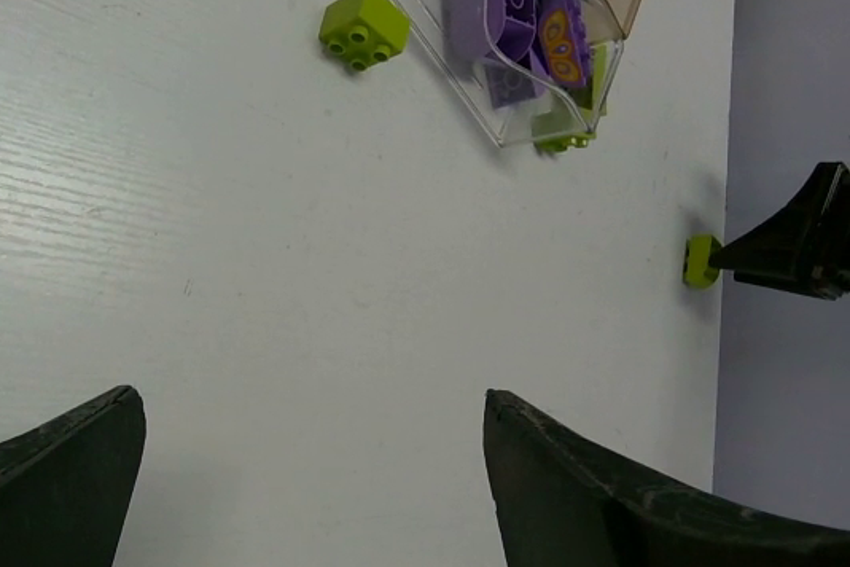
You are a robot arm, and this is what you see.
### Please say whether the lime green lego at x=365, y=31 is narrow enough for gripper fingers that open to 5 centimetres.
yes

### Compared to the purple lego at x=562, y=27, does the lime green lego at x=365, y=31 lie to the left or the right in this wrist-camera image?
left

